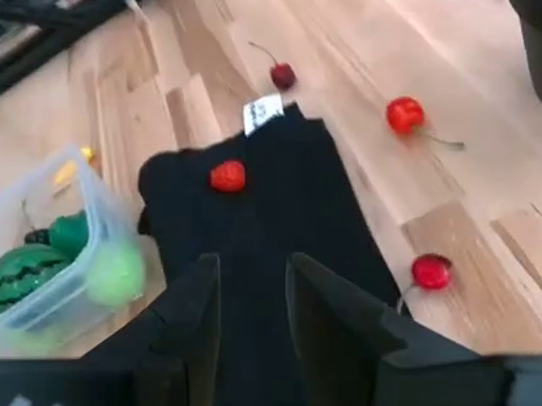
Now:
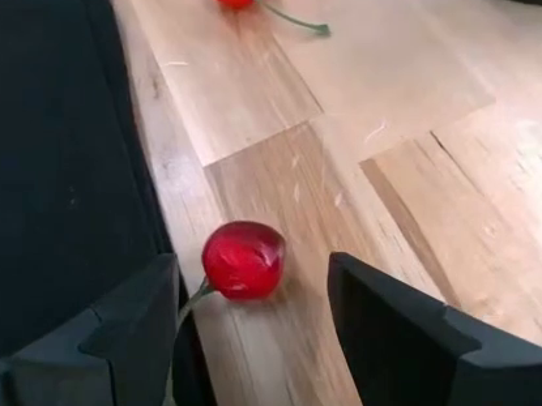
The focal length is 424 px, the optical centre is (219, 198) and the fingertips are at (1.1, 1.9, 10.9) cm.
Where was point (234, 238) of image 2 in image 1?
[426, 261]
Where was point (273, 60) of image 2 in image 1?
[432, 164]
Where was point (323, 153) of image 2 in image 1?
[467, 217]
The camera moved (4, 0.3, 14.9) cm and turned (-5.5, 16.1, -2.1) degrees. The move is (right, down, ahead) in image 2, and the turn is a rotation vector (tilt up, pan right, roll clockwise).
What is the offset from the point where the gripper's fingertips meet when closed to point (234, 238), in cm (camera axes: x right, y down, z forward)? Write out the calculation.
In image 1: (426, 261)
Lens distortion: small
With the camera's turn undone = (426, 261) rotated by (5.5, -16.1, 2.1) degrees = (290, 221)
Shift in x = 290 - 234 = 56 px
Pixels from centre = 290 - 219 = 71 px
Depth = (focal length * move right - pixels from centre * move ahead) / shift = (424 * 4 - 71 * 14.9) / 56 = (1696 - 1057.9) / 56 = 638.1 / 56 = 11.4 cm
Right of the camera = (x - centre x) * depth / focal length = (234 - 219) * 11.4 / 424 = 0.4 cm
Down from the camera = (y - centre y) * depth / focal length = (238 - 198) * 11.4 / 424 = 1.1 cm
From the fingertips = (right, down, depth) - fingertips = (0.4, 1.1, 11.4) - (1.1, 1.9, 10.9) = (-0.7, -0.8, 0.5) cm
If I closed now, would that point be between the fingertips? maybe
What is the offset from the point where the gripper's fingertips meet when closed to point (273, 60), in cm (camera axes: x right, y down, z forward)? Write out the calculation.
In image 1: (432, 164)
Lens distortion: small
With the camera's turn undone = (432, 164) rotated by (5.5, -16.1, 2.1) degrees = (301, 133)
Shift in y = 133 - 60 = 73 px
Pixels from centre = 133 - 198 = -65 px
Depth = (focal length * move down - pixels from centre * move ahead) / shift = (424 * 0.3 - (-65) * 14.9) / 73 = (127.2 - (-968.5)) / 73 = 1095.7 / 73 = 15.0 cm
Right of the camera = (x - centre x) * depth / focal length = (273 - 219) * 15.0 / 424 = 1.9 cm
Down from the camera = (y - centre y) * depth / focal length = (60 - 198) * 15.0 / 424 = -4.9 cm
From the fingertips = (right, down, depth) - fingertips = (1.9, -4.9, 15.0) - (1.1, 1.9, 10.9) = (0.8, -6.8, 4.1) cm
If I closed now, would that point be between the fingertips? no
